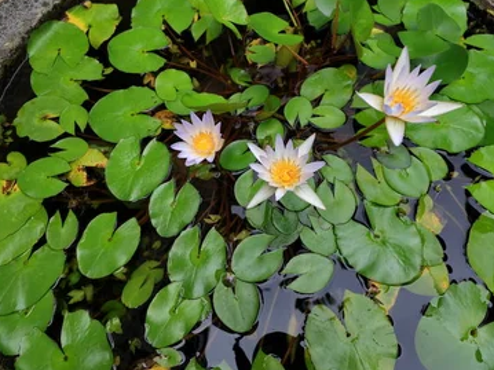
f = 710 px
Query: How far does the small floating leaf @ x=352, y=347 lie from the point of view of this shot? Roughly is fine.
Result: The range from the camera to the small floating leaf @ x=352, y=347 is 744 mm.
